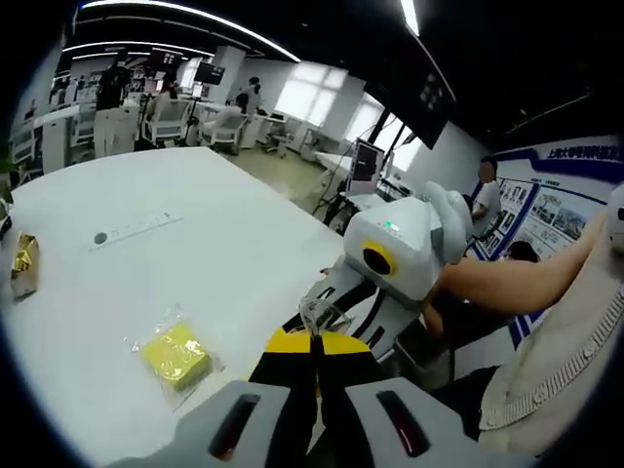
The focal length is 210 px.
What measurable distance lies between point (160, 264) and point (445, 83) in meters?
1.256

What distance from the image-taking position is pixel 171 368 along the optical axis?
0.592 feet

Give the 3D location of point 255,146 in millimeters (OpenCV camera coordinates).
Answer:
(-1391, -2026, 4339)

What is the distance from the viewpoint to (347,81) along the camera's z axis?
3.971 metres

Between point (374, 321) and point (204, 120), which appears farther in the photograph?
point (204, 120)

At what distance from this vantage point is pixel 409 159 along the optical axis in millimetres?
3940

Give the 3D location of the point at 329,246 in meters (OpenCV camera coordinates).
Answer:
(0.042, 0.039, 0.678)

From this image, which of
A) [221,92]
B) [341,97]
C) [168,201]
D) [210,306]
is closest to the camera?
[210,306]

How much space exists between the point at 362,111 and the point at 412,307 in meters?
5.024

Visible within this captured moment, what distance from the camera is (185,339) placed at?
0.226m

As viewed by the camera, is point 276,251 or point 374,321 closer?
point 374,321

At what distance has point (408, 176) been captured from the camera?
403.9 centimetres

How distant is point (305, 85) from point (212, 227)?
5426 mm

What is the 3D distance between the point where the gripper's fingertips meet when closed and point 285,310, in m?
0.305

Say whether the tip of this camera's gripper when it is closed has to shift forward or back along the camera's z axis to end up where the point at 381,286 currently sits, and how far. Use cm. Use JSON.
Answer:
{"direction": "forward", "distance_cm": 2.8}

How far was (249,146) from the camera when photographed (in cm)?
384.8

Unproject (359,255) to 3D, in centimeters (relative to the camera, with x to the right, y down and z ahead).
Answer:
(3.0, 1.5, 14.3)

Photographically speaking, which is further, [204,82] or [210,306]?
[204,82]

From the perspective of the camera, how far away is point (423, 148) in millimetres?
3719

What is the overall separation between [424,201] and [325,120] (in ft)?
16.846

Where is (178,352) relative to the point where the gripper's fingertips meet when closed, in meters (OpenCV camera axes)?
(-0.188, 0.114, 0.081)

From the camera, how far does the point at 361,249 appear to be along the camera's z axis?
0.133 metres

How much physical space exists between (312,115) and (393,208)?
5300mm

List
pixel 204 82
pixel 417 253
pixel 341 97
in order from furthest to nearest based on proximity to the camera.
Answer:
pixel 341 97 > pixel 204 82 > pixel 417 253

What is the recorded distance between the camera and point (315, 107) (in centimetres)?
444.6

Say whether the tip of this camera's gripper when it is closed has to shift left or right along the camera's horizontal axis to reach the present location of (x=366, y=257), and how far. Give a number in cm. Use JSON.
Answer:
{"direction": "right", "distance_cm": 3.5}

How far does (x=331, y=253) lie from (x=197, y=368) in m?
0.505
